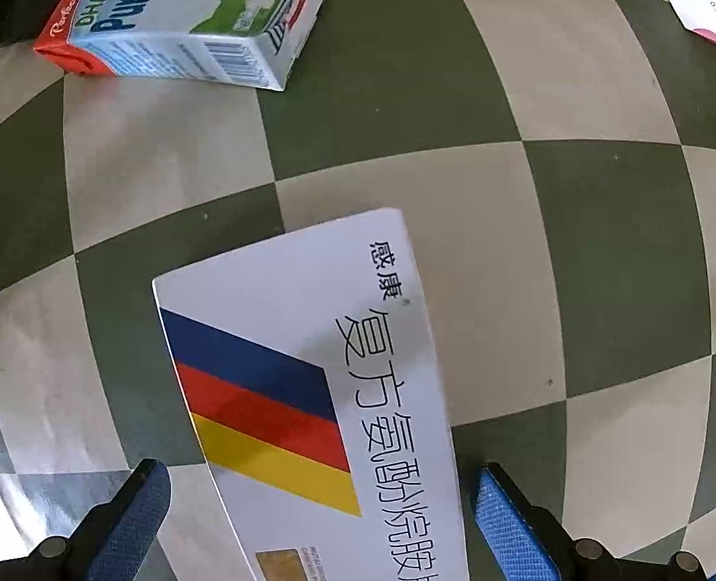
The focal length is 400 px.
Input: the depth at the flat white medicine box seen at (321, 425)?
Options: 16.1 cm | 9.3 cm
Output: 9.3 cm
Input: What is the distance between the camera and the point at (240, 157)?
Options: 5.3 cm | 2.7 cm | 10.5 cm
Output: 10.5 cm
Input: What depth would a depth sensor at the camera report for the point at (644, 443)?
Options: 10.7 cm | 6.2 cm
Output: 10.7 cm
